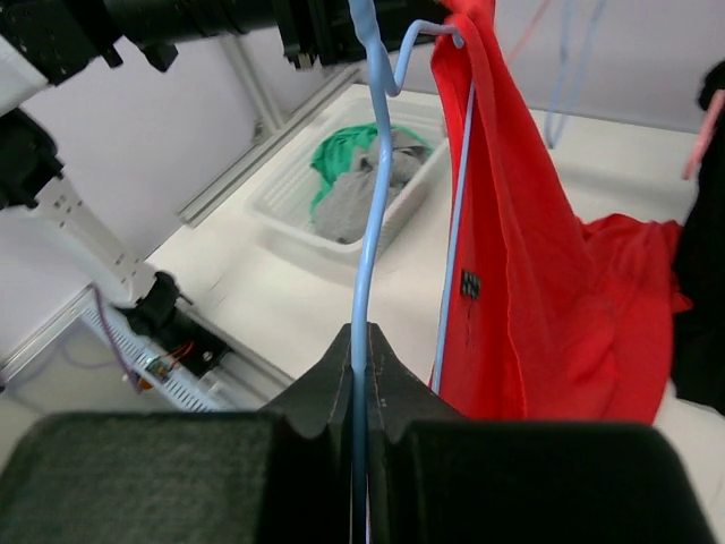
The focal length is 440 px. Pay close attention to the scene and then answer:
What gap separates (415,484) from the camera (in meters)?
0.03

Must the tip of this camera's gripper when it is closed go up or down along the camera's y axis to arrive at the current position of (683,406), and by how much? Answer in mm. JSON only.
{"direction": "down", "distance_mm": 129}

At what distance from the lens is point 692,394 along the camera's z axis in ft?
1.62

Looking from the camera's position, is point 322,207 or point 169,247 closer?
point 322,207

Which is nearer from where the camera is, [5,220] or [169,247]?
[5,220]

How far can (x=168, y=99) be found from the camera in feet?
2.86

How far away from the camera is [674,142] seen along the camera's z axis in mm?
744

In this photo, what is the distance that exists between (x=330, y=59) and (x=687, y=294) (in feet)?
1.67

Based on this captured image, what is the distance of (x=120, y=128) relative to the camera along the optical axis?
824 millimetres

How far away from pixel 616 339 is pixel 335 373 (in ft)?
1.77

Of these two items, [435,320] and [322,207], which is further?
[322,207]

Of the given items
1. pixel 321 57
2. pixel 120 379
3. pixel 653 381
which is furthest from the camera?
pixel 120 379

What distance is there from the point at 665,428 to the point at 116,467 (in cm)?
60.0

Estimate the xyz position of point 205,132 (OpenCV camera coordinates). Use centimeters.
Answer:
(-34.5, -31.8, 95.9)

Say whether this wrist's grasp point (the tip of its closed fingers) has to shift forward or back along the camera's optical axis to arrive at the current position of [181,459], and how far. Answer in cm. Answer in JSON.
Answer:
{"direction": "back", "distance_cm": 11.8}

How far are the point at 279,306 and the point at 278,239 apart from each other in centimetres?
16.0

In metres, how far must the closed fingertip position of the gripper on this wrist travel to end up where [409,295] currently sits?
0.54

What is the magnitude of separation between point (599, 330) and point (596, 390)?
74 mm

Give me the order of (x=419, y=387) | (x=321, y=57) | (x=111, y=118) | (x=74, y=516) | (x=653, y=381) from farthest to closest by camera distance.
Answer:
1. (x=111, y=118)
2. (x=653, y=381)
3. (x=321, y=57)
4. (x=419, y=387)
5. (x=74, y=516)

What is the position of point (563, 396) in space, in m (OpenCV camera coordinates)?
(0.224, 0.132, 0.492)

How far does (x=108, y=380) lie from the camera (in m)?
0.73

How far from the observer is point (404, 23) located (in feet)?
0.86

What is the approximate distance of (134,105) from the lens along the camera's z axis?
0.83 m

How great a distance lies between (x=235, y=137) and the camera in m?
1.02

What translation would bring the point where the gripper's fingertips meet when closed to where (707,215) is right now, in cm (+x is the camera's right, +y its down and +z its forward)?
(35.8, -8.2, 30.4)

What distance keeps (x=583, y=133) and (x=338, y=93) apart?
1.968 feet

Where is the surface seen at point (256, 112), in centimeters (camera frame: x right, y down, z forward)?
(-24.9, -38.3, 102.2)
